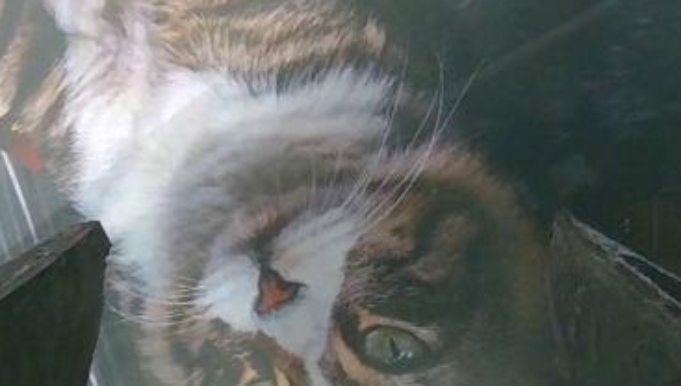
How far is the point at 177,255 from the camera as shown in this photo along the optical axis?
0.620ft

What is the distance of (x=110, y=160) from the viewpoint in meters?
0.198

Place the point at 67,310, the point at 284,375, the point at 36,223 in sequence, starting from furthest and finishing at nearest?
the point at 36,223
the point at 284,375
the point at 67,310

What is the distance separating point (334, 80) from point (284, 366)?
0.063m

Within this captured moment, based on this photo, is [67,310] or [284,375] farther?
[284,375]

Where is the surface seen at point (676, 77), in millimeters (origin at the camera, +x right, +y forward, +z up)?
(63, 149, 22)

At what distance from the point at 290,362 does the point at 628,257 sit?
0.267 ft

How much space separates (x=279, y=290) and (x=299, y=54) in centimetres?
5.3

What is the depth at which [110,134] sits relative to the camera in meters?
0.199

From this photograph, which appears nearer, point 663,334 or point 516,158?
point 663,334

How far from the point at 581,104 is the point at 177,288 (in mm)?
99

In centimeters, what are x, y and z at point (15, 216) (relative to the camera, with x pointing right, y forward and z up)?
(-8.5, 20.9, -0.6)

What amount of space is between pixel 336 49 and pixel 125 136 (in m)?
0.059

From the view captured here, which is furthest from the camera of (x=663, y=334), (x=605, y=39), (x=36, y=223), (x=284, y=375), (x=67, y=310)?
(x=36, y=223)

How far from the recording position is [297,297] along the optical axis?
0.176 metres

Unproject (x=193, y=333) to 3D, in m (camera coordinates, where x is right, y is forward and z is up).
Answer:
(-0.034, 0.186, -0.032)

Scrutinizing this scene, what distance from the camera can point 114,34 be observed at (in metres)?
0.200

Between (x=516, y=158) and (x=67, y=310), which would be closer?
(x=67, y=310)

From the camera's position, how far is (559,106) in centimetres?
15.7

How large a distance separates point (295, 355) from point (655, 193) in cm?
8.1

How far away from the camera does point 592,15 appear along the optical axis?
0.509ft

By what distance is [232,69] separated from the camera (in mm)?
186

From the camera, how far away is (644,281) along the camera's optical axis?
0.109 m
